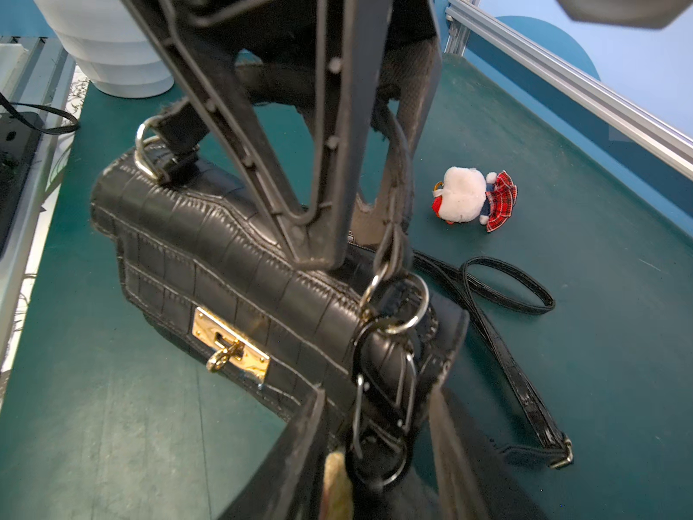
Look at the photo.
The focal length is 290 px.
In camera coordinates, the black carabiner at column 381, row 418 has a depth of 11.2 cm.
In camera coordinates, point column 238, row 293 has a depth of 13.9 cm.
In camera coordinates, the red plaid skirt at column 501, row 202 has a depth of 30.7 cm.
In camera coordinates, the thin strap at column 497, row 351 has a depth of 24.3 cm.
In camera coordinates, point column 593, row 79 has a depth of 44.4 cm.
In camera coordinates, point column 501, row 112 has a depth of 54.4 cm.
